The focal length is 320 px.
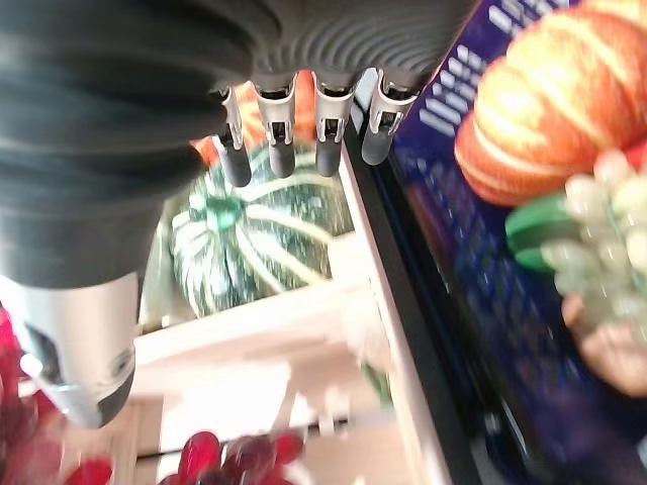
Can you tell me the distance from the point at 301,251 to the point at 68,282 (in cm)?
22.4

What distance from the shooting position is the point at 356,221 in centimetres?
26.5

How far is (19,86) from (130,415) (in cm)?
44.0

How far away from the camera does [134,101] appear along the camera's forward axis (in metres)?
0.050

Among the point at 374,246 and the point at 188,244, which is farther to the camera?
the point at 188,244

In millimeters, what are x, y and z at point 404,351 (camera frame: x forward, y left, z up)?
(213, -64, -63)

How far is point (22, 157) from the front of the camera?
0.052 metres

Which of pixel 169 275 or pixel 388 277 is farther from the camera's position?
pixel 169 275

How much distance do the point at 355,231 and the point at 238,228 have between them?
0.123m

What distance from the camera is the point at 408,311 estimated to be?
0.234 metres

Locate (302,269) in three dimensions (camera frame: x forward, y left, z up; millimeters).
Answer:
(284, 5, -12)

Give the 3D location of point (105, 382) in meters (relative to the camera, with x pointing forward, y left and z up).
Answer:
(0.083, 0.053, -0.033)

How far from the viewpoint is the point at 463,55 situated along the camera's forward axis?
365 millimetres

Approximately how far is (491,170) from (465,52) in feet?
0.466

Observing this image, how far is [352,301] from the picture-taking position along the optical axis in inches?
9.68

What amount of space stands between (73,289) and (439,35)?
3.91 inches

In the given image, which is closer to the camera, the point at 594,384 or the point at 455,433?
the point at 455,433

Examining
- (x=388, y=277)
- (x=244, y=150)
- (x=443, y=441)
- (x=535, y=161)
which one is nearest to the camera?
(x=244, y=150)

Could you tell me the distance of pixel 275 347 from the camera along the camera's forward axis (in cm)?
32.7

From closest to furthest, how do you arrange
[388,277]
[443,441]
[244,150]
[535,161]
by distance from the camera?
[244,150]
[443,441]
[388,277]
[535,161]

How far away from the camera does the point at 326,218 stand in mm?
290

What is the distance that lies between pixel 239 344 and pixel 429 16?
0.284m

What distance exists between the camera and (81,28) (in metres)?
0.038
